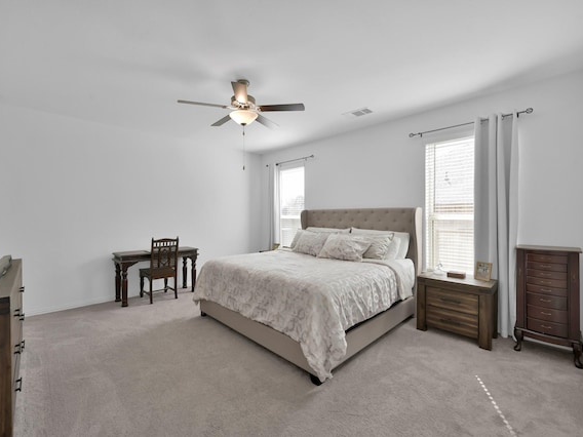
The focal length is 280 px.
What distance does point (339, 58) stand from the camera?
2.55 metres

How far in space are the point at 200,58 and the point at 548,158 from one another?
355cm

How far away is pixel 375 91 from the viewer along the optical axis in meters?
3.23

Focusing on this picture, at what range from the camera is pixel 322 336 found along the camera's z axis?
222 centimetres

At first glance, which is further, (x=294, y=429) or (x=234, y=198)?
(x=234, y=198)

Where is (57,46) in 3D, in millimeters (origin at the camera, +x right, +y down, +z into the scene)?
(-1920, -1410, 2233)

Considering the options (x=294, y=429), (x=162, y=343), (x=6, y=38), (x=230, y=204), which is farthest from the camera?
(x=230, y=204)

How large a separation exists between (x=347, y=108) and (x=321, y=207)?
76.7 inches

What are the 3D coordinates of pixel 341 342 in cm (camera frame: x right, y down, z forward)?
(38, 96, 220)

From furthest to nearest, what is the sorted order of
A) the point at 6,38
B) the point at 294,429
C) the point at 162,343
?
1. the point at 162,343
2. the point at 6,38
3. the point at 294,429

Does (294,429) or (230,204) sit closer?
(294,429)

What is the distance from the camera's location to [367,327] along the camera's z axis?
272 centimetres

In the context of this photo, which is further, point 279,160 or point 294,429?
point 279,160

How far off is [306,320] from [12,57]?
342cm

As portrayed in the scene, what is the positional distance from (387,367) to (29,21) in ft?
12.6

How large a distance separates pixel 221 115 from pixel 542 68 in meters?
3.53

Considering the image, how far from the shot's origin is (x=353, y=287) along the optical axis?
259cm

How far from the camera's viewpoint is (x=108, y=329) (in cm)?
318

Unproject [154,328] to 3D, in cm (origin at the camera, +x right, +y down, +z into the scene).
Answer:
(-161, 129, 322)

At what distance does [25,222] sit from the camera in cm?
356

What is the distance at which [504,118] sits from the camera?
3.25 m

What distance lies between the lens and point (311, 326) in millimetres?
2209

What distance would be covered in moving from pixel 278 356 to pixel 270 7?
283 centimetres
